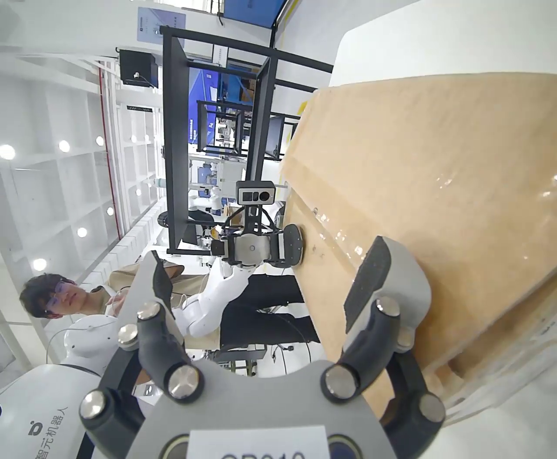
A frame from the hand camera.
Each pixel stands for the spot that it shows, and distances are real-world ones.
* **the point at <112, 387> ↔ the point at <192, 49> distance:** 4.2 metres
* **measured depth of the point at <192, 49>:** 2.9 metres
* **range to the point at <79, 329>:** 0.5 metres
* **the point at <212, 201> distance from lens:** 1.6 metres
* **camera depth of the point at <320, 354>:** 1.5 metres
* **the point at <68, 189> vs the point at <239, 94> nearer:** the point at <239, 94>
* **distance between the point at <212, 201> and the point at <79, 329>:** 1.2 metres
